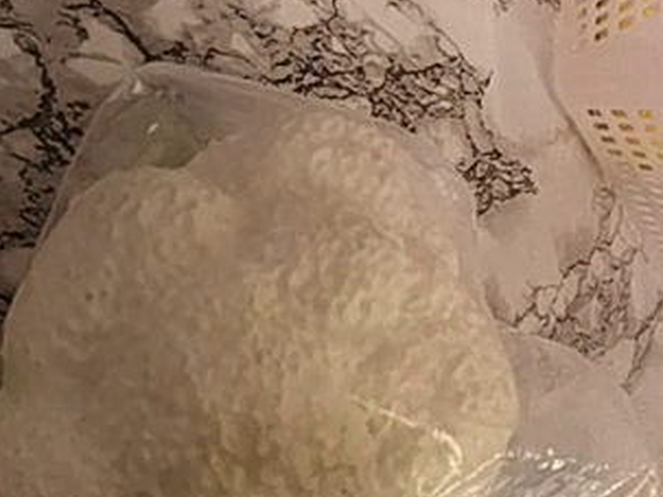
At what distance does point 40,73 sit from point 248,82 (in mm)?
61

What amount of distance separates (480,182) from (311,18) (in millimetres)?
104

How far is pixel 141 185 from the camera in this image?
10.9cm

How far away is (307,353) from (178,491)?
0.083ft

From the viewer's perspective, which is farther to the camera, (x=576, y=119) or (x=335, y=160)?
(x=576, y=119)

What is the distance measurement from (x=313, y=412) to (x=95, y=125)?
88 millimetres

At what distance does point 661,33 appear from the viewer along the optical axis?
282 mm

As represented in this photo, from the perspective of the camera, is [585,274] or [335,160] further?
[585,274]

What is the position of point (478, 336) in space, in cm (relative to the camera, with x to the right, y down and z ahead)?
(2.3, 1.4, 11.6)

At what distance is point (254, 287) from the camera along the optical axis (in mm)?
101

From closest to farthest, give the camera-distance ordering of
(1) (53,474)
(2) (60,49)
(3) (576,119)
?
(1) (53,474)
(2) (60,49)
(3) (576,119)

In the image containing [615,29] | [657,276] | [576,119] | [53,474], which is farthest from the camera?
[657,276]

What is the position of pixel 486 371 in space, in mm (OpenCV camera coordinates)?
(25, 19, 115)

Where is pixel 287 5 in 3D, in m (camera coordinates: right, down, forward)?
(-0.012, -0.070, 0.205)

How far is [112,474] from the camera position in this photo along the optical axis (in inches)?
3.60

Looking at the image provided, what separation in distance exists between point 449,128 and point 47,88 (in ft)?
0.529

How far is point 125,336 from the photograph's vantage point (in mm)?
98

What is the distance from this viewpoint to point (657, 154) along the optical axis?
33.2 centimetres

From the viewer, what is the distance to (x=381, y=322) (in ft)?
0.349

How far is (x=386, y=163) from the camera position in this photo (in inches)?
4.86

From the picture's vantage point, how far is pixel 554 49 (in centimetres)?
35.4

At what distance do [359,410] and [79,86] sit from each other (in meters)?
0.096
